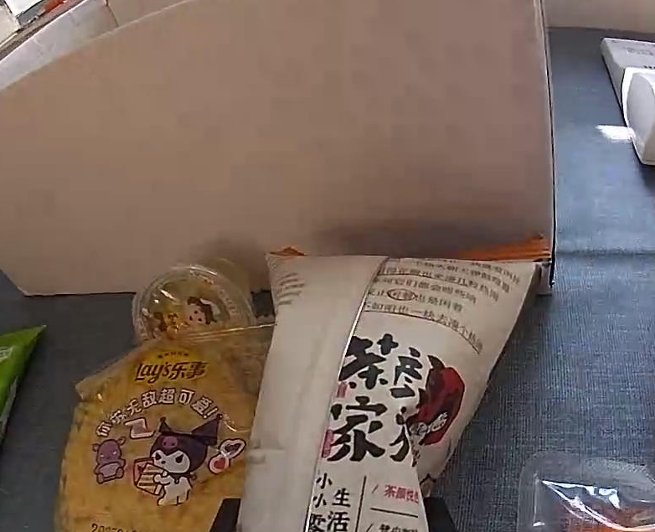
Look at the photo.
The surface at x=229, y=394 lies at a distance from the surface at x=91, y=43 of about 12 cm.
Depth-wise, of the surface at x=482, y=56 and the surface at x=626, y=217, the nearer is the surface at x=482, y=56.
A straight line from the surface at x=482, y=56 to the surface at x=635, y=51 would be 23 cm long.
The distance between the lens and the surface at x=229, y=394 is 15 cm.
